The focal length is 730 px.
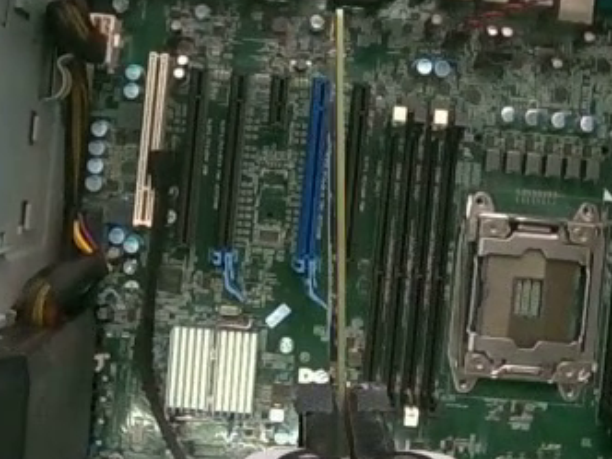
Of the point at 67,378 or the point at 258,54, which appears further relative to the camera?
the point at 258,54

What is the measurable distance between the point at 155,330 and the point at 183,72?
0.132 meters

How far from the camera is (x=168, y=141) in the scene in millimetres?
367

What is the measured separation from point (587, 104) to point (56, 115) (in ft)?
0.874

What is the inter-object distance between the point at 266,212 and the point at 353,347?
3.23 inches

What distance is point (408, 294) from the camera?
37.6 cm

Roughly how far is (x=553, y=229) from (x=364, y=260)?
0.324 ft

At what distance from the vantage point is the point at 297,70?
365mm

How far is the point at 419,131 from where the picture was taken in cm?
36.4

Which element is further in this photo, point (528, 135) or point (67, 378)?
point (528, 135)

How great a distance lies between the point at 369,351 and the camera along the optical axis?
37.5cm

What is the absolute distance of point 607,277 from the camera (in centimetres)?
38.2

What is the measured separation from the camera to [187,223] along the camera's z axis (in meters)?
0.362

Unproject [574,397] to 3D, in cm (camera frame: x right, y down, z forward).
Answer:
(13.9, 8.6, 38.5)

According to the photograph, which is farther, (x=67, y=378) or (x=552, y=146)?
(x=552, y=146)

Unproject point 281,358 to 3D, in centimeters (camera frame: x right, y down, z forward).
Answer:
(-1.3, 6.5, 37.8)

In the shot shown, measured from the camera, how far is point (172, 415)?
37.4 cm

